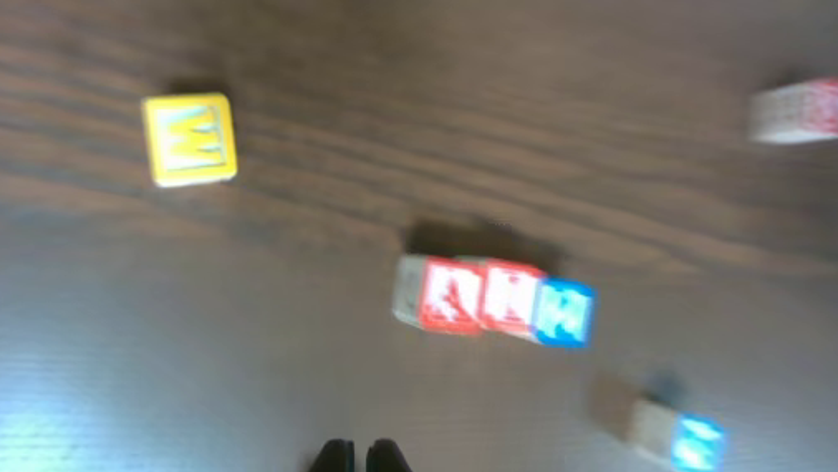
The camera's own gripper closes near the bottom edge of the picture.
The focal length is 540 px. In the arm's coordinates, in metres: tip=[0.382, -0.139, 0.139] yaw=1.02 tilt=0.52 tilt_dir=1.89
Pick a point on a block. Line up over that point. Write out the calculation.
Block: at (184, 118)
Going straight down, the gripper lands at: (235, 328)
Gap right in the picture ~ -0.022 m
Gap up in the picture ~ 0.084 m
Picture right, in the arm's axes = (cos(yaw), sin(yaw)) = (cos(1.02), sin(1.02)) = (0.523, 0.852)
Picture up, in the arm's axes = (-sin(yaw), cos(yaw)) = (-0.852, 0.523)
Move = gap right * picture right + gap up * picture up = -0.022 * (0.523, 0.852) + 0.084 * (-0.852, 0.523) = (-0.083, 0.025) m
Goal = tip + move = (0.382, -0.139) + (-0.083, 0.025) = (0.299, -0.114) m
Distance to move = sqrt((-0.083)**2 + 0.025**2) = 0.087 m
Lined up to begin with (within 0.02 m)? 0.087 >= 0.02, so no
